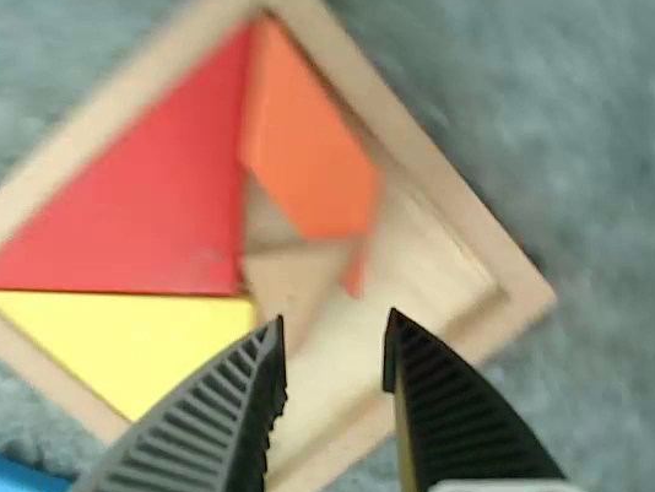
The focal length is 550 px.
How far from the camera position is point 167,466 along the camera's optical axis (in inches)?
3.28

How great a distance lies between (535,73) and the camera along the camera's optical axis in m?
0.148

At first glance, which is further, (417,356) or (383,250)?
(383,250)

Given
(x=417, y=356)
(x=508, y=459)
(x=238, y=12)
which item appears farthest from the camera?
(x=238, y=12)

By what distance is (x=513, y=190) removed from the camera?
0.155 meters

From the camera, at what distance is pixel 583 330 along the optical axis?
0.539 feet

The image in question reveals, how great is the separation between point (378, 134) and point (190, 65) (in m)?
0.047

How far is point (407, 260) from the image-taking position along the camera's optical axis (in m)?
0.155

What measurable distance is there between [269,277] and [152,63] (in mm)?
59

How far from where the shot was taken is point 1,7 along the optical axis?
14.2 cm

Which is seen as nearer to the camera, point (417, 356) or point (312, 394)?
point (417, 356)

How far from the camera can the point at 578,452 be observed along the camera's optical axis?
0.174 meters

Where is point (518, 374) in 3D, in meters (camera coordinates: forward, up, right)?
(0.167, -0.039, 0.058)

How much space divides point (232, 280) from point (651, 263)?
121 millimetres

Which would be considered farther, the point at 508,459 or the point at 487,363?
the point at 487,363

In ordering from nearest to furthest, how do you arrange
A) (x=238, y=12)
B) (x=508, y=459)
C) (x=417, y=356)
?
(x=508, y=459), (x=417, y=356), (x=238, y=12)

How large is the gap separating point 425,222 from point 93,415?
0.345ft

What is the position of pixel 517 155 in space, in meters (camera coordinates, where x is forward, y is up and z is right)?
(0.152, 0.025, 0.052)

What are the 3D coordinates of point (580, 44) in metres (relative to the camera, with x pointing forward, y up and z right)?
(0.146, 0.053, 0.067)

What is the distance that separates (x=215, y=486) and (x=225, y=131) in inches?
3.34

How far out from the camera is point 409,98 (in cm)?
14.8

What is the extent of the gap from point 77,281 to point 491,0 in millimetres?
128

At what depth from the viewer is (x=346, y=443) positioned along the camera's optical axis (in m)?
0.159
